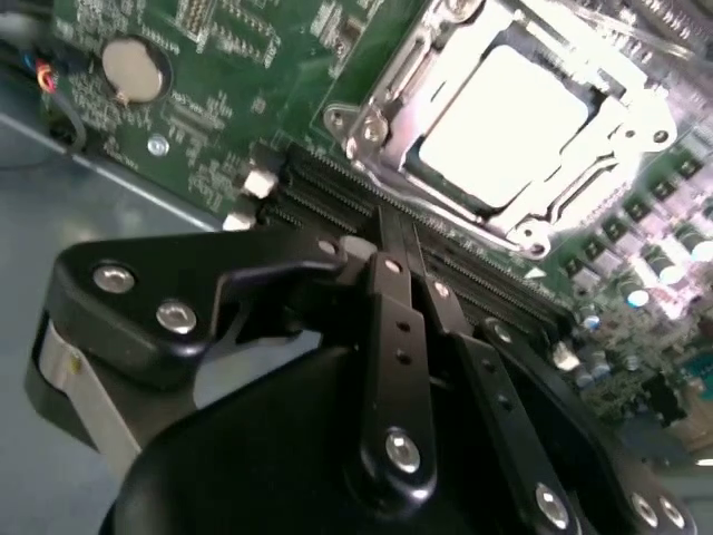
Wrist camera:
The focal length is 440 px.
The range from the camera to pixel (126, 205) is 6.5 in.
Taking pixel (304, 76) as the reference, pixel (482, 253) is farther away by 1.3 in.
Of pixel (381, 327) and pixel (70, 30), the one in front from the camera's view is pixel (381, 327).
